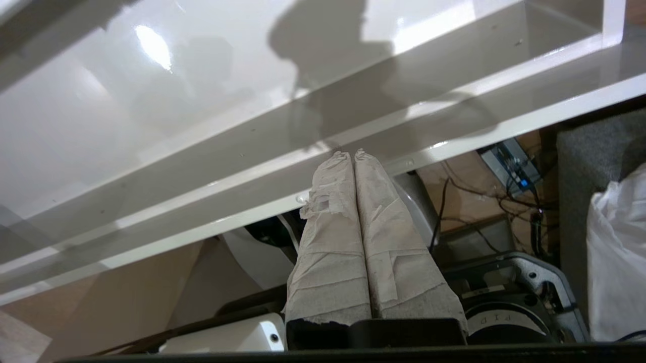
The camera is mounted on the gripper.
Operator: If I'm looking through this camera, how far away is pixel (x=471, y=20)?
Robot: Estimated at 15.8 inches.
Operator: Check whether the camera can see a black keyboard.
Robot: no
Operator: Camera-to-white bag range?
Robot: Estimated at 26.8 inches.
